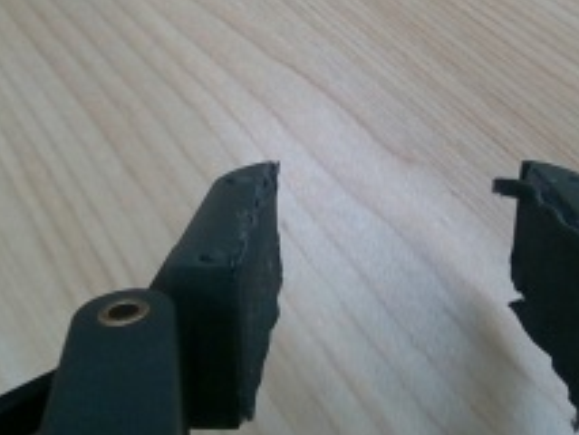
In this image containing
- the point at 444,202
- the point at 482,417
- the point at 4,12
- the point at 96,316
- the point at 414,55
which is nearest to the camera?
the point at 96,316

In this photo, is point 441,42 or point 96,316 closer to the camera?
point 96,316

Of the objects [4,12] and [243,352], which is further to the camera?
[4,12]

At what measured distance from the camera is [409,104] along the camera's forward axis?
0.15 metres

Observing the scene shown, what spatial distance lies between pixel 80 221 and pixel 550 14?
13.8 cm

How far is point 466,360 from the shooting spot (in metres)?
0.12

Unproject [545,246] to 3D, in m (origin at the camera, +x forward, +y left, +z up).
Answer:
(0.084, -0.038, -0.004)

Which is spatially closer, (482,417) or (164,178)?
(482,417)

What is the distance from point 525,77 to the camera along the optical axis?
150 millimetres

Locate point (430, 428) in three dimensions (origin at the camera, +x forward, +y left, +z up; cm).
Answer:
(11.7, -2.8, -4.1)

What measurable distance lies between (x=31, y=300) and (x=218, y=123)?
60 millimetres

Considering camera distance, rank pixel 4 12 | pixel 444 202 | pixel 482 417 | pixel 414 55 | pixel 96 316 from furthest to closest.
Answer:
pixel 4 12, pixel 414 55, pixel 444 202, pixel 482 417, pixel 96 316

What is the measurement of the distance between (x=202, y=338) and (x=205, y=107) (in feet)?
0.32

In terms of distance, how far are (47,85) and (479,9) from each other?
0.12 metres

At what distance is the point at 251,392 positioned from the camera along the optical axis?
3.14 inches

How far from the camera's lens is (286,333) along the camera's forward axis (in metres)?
0.13

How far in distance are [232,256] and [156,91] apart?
0.339ft

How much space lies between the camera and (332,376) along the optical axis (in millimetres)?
124

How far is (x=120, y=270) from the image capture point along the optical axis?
14.1 cm

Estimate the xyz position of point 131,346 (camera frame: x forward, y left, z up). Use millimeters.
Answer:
(64, 16, -13)

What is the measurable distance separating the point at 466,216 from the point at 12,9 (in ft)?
0.49

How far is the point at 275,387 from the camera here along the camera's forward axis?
12.5cm

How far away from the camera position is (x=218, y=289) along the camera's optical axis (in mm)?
72
